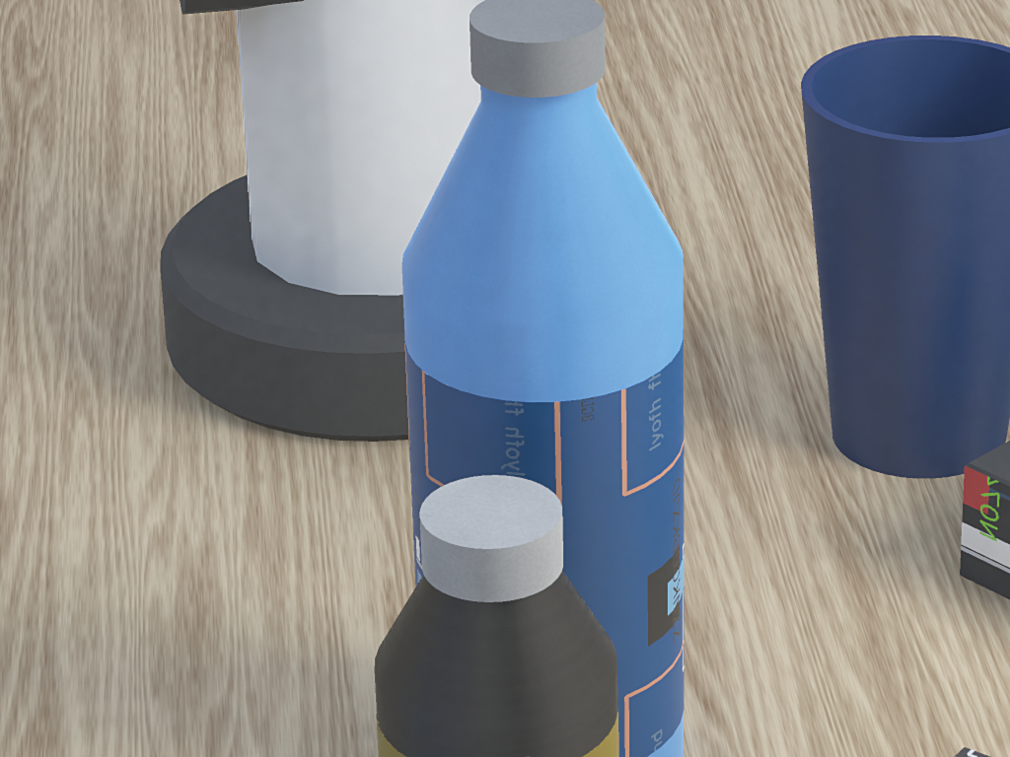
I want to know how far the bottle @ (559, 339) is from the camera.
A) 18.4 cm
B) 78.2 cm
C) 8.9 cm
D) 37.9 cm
B
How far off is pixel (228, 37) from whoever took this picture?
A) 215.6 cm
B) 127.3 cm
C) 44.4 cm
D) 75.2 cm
B
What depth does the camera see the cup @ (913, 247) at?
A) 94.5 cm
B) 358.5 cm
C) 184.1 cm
A
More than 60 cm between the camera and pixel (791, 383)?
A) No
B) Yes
B
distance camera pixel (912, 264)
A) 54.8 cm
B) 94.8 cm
B
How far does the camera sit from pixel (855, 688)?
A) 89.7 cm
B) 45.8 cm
A
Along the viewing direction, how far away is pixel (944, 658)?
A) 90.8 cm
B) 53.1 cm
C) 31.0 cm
A
